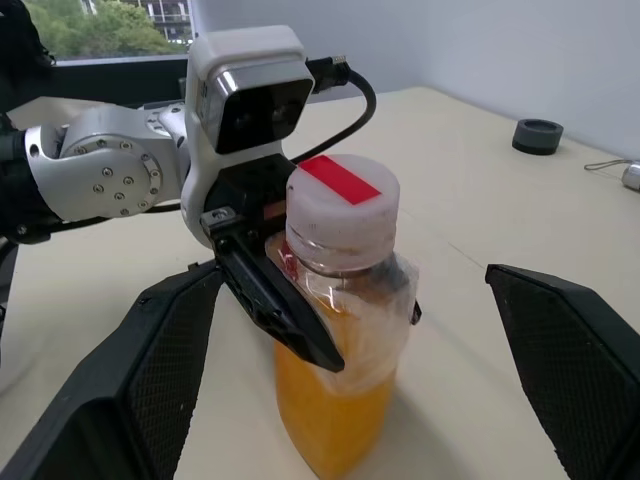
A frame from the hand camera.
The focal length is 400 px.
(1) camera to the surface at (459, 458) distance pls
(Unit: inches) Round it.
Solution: 9
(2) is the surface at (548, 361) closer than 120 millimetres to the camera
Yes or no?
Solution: Yes.
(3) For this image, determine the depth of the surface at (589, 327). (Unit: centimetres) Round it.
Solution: 7
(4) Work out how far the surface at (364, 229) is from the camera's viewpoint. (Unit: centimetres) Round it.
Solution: 13
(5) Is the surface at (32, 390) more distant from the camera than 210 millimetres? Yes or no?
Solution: Yes.
